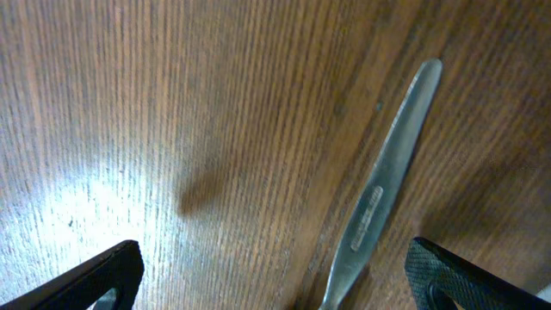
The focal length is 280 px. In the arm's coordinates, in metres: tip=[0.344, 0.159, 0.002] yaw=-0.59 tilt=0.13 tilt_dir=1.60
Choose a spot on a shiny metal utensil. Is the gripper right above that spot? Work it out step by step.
Shiny metal utensil: pixel (364, 228)
Where the gripper would land: (276, 232)
Error right in the image ≈ 0.030 m
Error up in the image ≈ 0.011 m
Image right, in the arm's axes = (cos(yaw), sin(yaw)) = (cos(-0.59), sin(-0.59)) = (0.831, -0.556)
Image up, in the arm's axes = (-sin(yaw), cos(yaw)) = (0.556, 0.831)
Move = error right · image right + error up · image up = 0.030 · (0.831, -0.556) + 0.011 · (0.556, 0.831) = (0.031, -0.008) m
Goal = tip + move = (0.344, 0.159) + (0.031, -0.008) = (0.375, 0.151) m
Length of the move = √(0.031² + (-0.008)²) = 0.032 m
Lined up (within 0.02 m)? 0.032 ≥ 0.02, so no
